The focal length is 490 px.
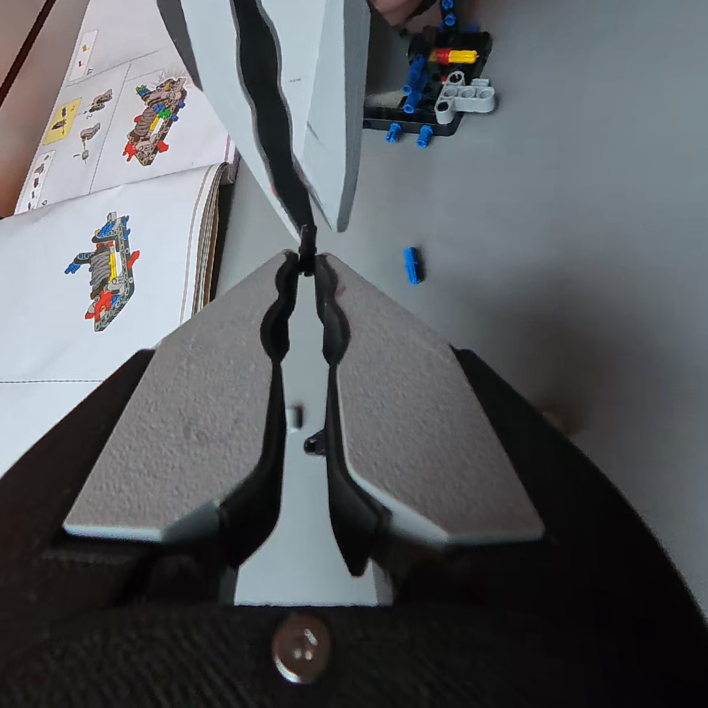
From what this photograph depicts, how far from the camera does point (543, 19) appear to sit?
0.227 metres

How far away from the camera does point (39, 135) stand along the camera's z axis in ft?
1.192

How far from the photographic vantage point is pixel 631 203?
188 millimetres

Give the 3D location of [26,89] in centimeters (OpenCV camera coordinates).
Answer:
(-30.2, -24.4, 40.0)

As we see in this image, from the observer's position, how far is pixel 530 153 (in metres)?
0.208

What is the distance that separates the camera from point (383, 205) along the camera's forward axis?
225 millimetres

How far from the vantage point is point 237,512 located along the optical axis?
7.0cm

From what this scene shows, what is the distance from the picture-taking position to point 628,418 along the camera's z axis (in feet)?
0.551

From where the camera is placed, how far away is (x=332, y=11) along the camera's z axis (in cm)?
12.1

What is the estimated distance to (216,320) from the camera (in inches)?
3.96

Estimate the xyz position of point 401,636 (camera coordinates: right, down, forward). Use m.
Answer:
(0.004, 0.028, 0.055)
